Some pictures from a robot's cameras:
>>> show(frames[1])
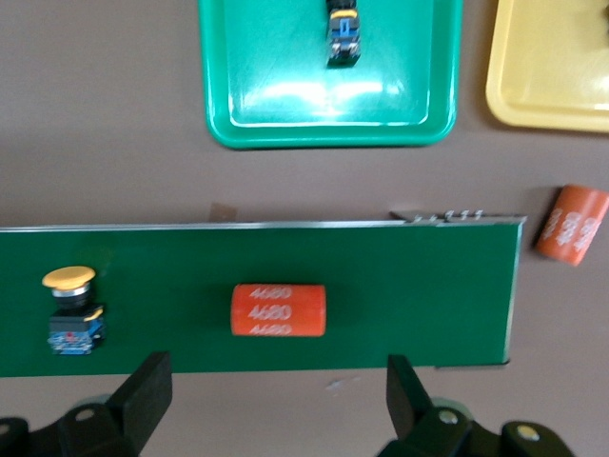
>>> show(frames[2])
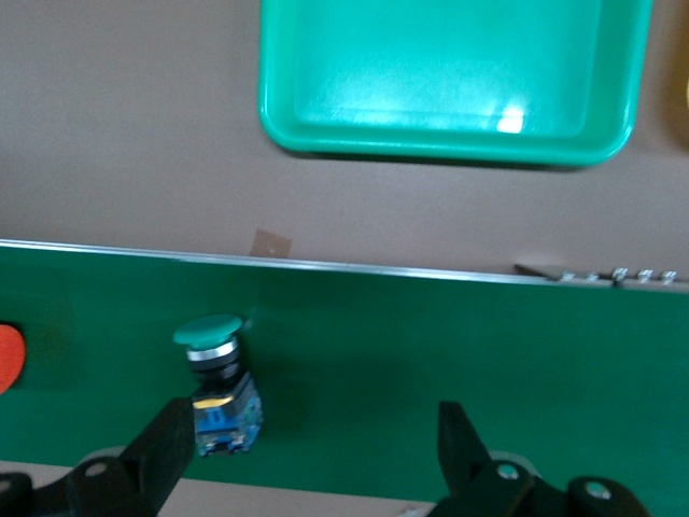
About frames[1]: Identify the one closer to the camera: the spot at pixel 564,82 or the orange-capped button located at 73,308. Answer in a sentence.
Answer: Of the spot at pixel 564,82 and the orange-capped button located at 73,308, the one in front from the camera's view is the orange-capped button located at 73,308.
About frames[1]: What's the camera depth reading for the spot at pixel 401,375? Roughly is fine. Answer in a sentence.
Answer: The photo places the spot at pixel 401,375 at a depth of 0.13 metres.
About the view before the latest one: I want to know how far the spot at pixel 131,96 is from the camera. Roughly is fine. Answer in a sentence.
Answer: Measured from the camera, the spot at pixel 131,96 is 0.38 metres away.
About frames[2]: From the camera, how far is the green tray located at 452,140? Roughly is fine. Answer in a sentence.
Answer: The distance between the lens and the green tray located at 452,140 is 0.29 metres.
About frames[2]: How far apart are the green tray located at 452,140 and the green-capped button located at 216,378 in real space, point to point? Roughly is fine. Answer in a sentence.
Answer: Measured point to point, the green tray located at 452,140 and the green-capped button located at 216,378 are 0.22 metres apart.
